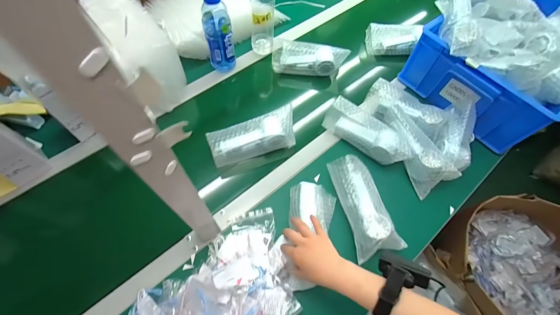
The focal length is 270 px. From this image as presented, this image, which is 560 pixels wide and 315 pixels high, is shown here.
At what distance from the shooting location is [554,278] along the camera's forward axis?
1.086 m

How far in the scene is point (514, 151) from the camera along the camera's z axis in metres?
1.606

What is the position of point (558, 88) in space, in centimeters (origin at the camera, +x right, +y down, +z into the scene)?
(58.1, -14.4, 56.6)

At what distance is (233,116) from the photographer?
0.945m

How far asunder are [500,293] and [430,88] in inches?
31.88

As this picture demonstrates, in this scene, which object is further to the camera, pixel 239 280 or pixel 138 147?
pixel 239 280

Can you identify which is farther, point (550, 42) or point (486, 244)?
point (486, 244)

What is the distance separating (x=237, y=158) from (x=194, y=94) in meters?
0.245

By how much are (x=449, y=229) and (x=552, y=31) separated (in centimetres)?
62.7

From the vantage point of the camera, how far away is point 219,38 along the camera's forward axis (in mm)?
673

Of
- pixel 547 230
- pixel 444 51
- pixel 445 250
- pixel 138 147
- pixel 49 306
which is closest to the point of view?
pixel 138 147

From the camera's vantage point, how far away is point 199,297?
18.32 inches

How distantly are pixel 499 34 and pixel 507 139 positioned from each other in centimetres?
24.3

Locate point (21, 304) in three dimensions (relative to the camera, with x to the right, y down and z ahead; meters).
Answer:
(-0.433, 0.246, 0.455)

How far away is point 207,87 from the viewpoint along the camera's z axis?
0.764 meters

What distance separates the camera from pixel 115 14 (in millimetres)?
650

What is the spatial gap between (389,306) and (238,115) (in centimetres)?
75.5

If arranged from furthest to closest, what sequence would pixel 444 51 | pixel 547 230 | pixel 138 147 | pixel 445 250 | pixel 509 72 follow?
pixel 547 230
pixel 445 250
pixel 444 51
pixel 509 72
pixel 138 147

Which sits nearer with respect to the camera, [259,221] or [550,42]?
[259,221]

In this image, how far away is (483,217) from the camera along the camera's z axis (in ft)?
3.672

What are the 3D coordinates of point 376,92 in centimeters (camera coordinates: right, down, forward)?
(24.1, -16.3, 68.0)

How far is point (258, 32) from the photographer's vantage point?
0.745 meters

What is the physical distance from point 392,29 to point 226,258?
77.3 centimetres
